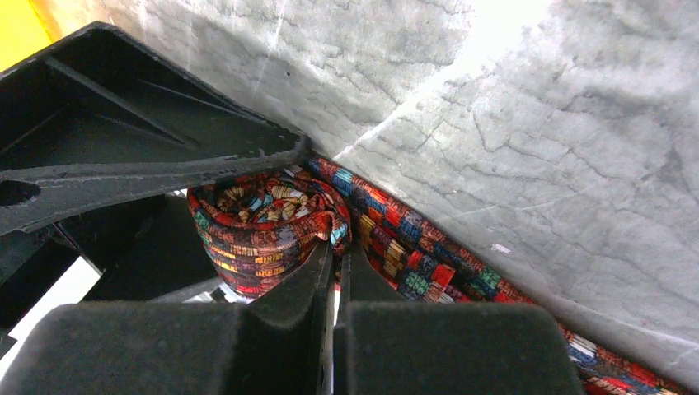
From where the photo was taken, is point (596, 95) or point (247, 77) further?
point (247, 77)

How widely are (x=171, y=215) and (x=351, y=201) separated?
10.9 cm

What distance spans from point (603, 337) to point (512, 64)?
0.268 ft

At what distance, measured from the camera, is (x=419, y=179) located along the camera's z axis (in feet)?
0.347

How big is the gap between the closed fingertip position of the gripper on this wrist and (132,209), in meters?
0.106

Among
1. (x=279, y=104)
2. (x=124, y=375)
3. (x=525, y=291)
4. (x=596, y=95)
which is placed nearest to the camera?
(x=124, y=375)

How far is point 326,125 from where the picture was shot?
0.119m

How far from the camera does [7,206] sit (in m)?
0.092

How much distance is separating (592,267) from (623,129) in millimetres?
39

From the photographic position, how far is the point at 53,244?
15.0cm

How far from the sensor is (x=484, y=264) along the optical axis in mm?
111

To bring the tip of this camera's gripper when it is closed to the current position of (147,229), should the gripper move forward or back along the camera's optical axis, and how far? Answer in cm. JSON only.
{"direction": "forward", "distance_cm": 3.0}

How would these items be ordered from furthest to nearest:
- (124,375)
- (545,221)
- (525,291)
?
1. (525,291)
2. (545,221)
3. (124,375)

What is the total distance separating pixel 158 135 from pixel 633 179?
0.128 m

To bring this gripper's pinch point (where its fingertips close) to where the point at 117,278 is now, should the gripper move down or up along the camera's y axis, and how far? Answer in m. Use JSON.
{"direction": "down", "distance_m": 0.019}

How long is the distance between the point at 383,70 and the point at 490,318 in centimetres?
6.9

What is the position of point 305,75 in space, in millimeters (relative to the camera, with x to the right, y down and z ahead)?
(-15, -37, 108)

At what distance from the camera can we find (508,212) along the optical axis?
91 millimetres

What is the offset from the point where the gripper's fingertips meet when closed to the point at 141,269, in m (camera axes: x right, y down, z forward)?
(-0.095, 0.016, 0.017)

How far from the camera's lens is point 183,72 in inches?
4.94

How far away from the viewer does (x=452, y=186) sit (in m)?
0.099

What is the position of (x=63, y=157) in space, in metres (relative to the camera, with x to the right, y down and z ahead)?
(-0.088, -0.012, 0.106)

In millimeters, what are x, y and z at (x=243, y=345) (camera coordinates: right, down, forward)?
(-11, 14, 34)

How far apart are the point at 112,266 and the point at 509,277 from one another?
171 mm

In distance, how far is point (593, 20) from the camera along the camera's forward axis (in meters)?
0.054

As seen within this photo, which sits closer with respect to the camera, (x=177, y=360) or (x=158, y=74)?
(x=177, y=360)

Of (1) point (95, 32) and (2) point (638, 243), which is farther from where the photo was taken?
(1) point (95, 32)
